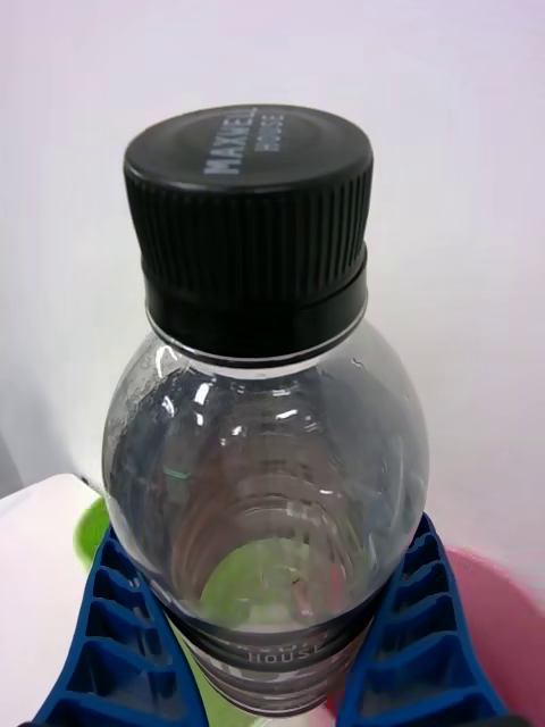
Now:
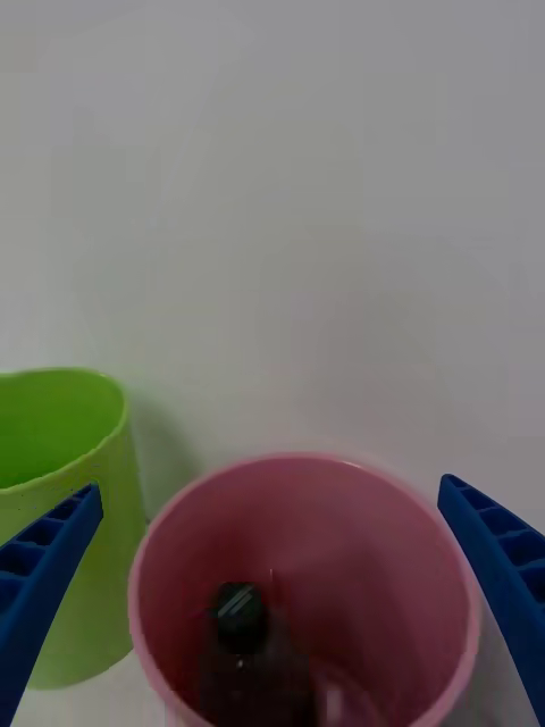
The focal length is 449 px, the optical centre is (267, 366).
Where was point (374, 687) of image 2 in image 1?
out of view
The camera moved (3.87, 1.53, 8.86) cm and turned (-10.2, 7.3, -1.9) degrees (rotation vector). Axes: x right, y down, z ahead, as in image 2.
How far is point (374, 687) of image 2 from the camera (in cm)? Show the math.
Match in image 1: out of view, so can't triangulate
Estimated depth: about 31.6 cm
